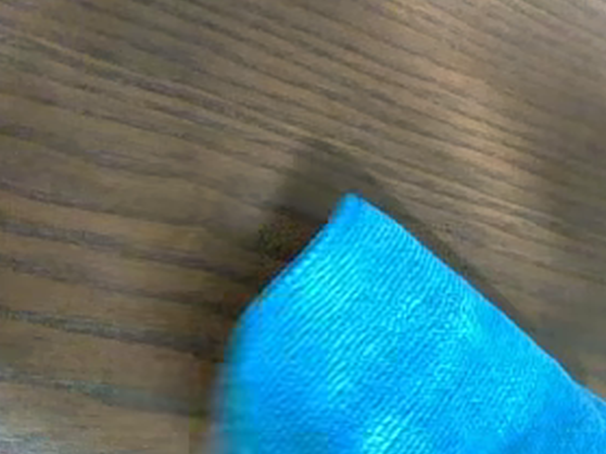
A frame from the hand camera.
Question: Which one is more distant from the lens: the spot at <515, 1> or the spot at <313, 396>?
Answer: The spot at <515, 1>.

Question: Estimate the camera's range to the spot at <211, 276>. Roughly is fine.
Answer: 0.20 metres.

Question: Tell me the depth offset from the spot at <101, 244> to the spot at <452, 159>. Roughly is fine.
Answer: 0.05 metres.

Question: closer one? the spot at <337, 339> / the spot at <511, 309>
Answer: The spot at <337, 339>.

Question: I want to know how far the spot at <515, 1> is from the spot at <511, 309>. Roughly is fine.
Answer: 0.11 metres.

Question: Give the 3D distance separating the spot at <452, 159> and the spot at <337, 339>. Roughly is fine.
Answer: 0.09 metres.

